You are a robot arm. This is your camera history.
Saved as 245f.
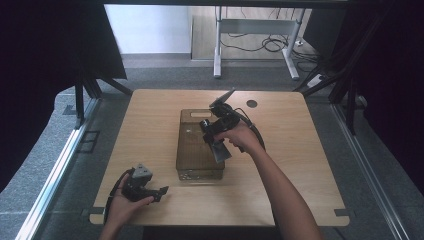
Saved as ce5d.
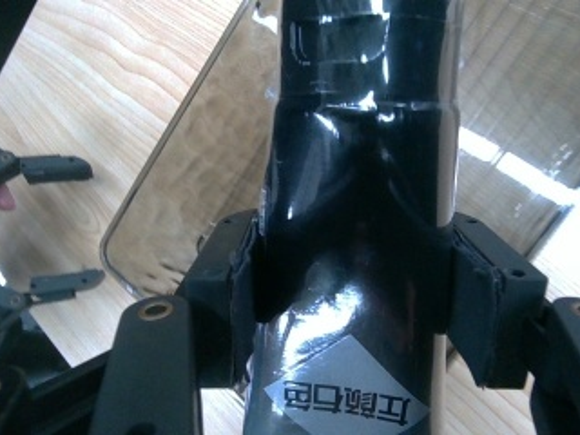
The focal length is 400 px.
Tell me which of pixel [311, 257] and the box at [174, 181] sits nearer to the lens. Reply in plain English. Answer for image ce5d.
That would be pixel [311, 257].
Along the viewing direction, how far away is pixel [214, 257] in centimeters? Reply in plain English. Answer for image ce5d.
The camera is 7.8 cm from pixel [214, 257].
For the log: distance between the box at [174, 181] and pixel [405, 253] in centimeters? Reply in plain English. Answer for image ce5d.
roughly 16.2 cm
